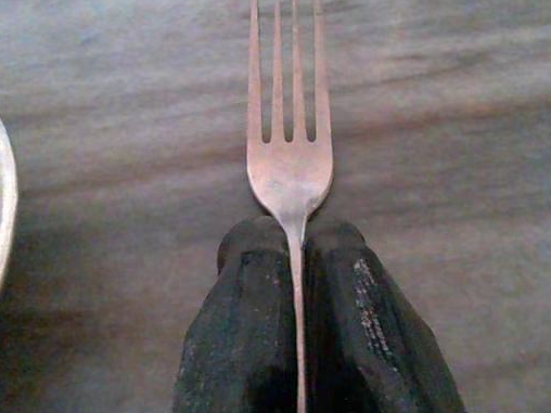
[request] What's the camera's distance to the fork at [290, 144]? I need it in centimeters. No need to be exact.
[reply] 12
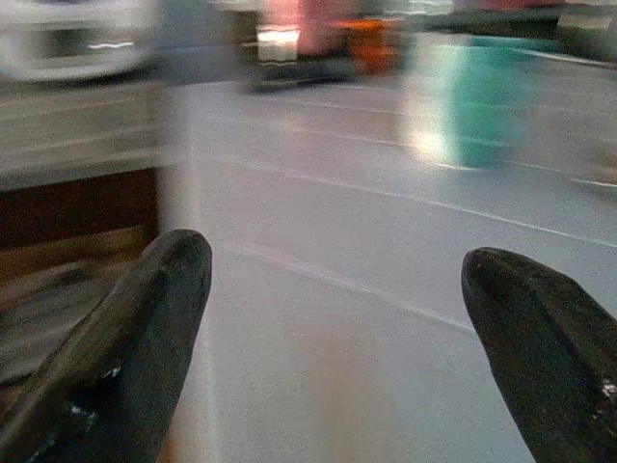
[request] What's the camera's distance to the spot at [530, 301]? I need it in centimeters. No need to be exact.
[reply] 7
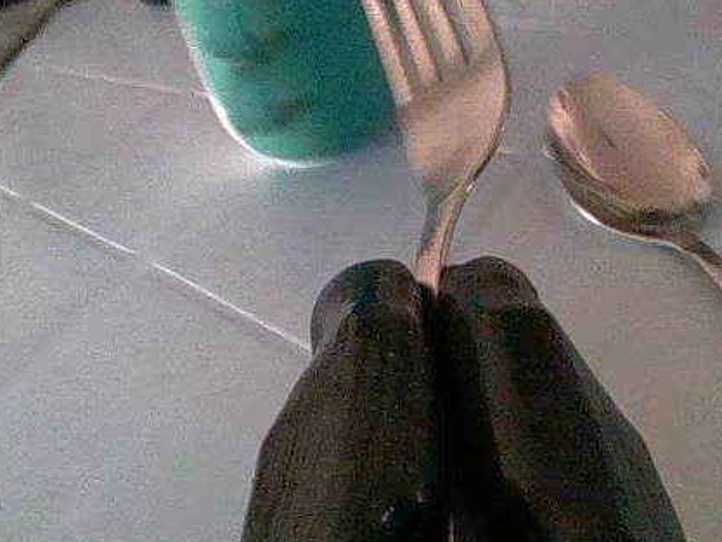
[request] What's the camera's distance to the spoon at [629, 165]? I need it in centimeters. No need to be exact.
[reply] 19
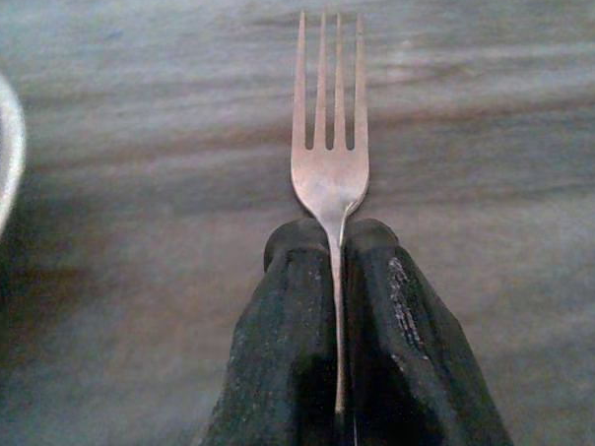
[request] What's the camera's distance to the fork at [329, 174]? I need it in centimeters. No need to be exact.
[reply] 11
